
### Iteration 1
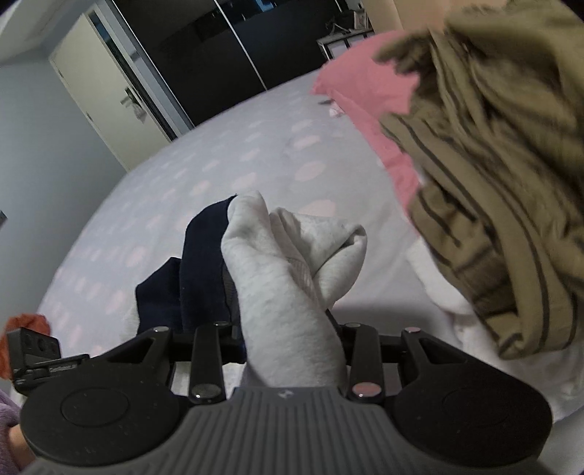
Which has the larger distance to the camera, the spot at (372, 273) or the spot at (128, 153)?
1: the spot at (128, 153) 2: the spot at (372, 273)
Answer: 1
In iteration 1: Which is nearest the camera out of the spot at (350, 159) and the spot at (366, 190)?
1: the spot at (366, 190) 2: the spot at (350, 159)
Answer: 1

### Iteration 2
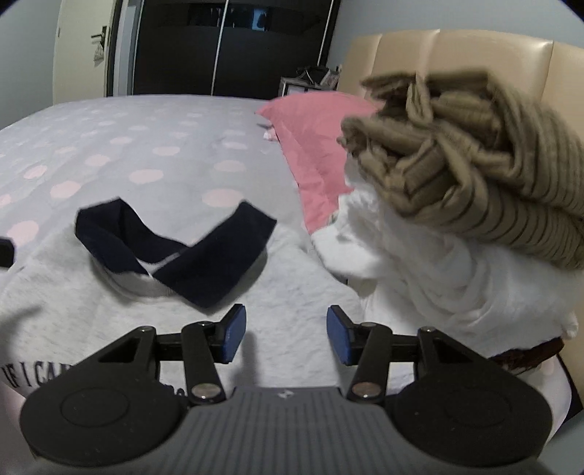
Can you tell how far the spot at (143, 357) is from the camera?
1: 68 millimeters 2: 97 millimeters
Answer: 1
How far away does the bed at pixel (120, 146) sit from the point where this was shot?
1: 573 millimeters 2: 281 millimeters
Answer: 1
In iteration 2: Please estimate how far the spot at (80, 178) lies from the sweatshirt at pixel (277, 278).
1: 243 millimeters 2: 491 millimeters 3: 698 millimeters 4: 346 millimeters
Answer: 2
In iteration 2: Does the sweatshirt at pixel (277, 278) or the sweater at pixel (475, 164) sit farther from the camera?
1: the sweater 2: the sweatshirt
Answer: 2
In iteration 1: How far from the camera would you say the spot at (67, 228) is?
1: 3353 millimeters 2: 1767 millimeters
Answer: 2
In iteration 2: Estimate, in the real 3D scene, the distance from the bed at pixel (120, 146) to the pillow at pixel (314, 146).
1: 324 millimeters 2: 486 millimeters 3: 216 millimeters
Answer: 2
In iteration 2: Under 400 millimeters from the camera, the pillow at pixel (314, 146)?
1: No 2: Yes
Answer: 1
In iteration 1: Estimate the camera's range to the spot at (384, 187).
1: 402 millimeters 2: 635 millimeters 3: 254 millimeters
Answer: 1
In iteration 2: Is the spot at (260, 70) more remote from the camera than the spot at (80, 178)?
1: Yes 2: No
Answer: 1
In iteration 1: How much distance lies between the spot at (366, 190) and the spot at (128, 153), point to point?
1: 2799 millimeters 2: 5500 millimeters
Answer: 1
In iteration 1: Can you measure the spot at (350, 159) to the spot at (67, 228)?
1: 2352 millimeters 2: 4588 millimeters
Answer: 1
